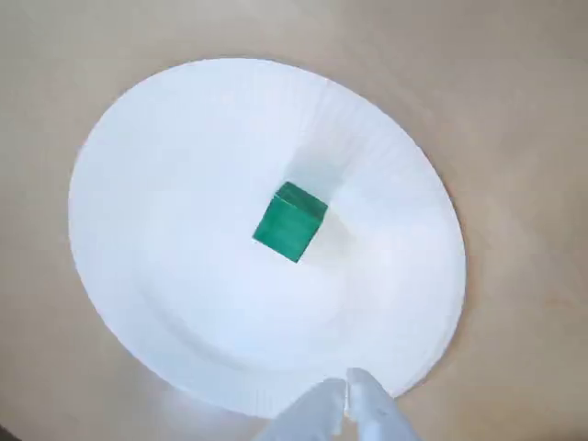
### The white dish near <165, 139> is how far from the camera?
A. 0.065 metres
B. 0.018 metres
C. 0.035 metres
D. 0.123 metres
D. 0.123 metres

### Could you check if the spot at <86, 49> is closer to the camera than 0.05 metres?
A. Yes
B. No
B. No

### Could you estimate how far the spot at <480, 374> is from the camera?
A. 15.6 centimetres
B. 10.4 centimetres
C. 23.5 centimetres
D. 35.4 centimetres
A. 15.6 centimetres

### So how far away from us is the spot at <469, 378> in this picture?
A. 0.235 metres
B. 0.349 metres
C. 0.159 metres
C. 0.159 metres

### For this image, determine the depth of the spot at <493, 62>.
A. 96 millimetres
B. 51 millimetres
A. 96 millimetres

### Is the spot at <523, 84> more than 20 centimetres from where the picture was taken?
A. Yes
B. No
B. No

